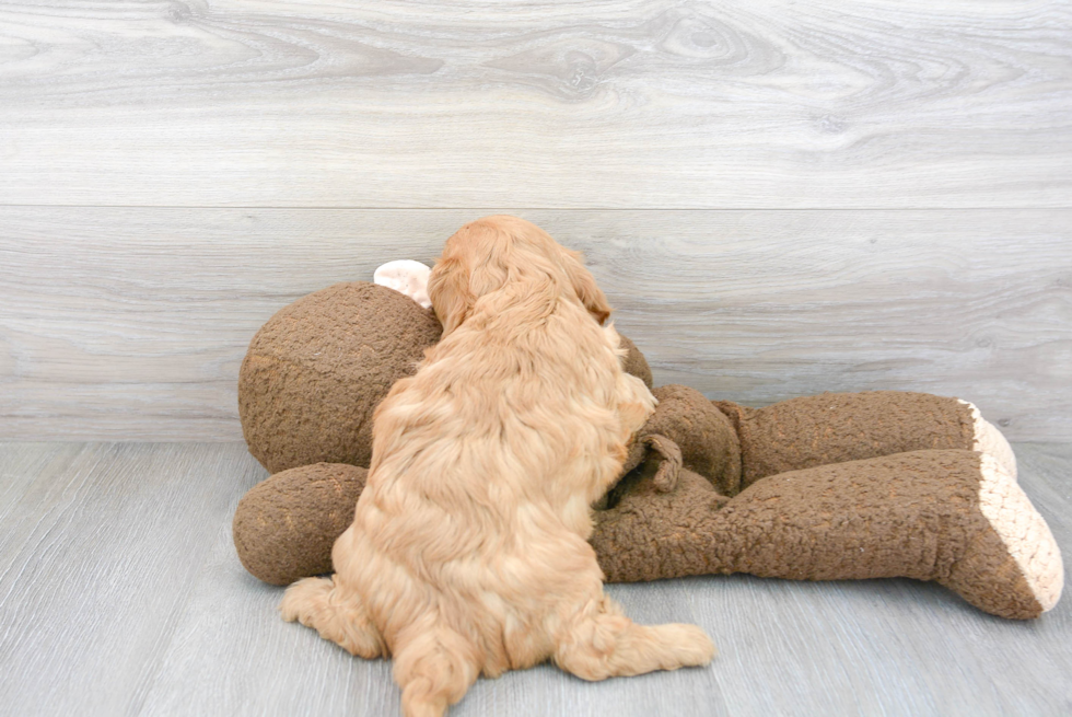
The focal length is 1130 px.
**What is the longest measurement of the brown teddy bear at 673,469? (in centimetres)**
about 62.0 centimetres

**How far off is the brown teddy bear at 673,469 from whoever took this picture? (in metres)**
about 0.850 metres

